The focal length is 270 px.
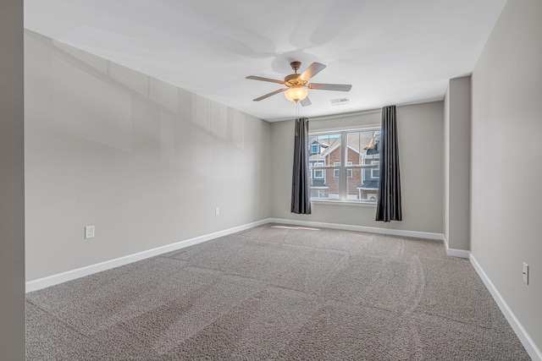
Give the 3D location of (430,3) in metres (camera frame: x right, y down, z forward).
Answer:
(1.19, -1.32, 2.01)

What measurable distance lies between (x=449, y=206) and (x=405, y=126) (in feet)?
5.79

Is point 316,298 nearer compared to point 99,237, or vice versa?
point 316,298

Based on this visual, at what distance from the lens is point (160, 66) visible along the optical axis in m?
3.11

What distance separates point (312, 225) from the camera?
5613mm

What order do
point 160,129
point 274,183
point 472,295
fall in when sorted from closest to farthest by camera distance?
point 472,295 < point 160,129 < point 274,183

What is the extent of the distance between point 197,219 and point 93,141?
5.97 ft

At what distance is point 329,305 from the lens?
2166 mm

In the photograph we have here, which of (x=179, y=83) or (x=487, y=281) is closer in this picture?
(x=487, y=281)

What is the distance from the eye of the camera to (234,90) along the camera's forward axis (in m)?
3.95

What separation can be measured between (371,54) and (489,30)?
0.98 m

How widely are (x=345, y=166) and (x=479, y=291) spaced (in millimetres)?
3315

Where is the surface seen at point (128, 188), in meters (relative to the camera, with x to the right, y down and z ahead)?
(-1.69, 0.09, 3.19)

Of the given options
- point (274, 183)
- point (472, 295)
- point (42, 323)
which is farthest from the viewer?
point (274, 183)

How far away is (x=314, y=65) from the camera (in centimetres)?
250

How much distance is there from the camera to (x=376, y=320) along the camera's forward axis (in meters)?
1.93

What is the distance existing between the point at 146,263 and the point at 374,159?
13.9 feet

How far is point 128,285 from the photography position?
2.55 metres

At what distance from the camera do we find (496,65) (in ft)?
7.52

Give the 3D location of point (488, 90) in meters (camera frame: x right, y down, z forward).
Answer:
(2.05, -0.86, 2.54)

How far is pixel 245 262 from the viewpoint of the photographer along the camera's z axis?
3.25 m

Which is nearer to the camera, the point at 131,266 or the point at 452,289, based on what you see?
the point at 452,289

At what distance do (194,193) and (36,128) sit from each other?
203cm
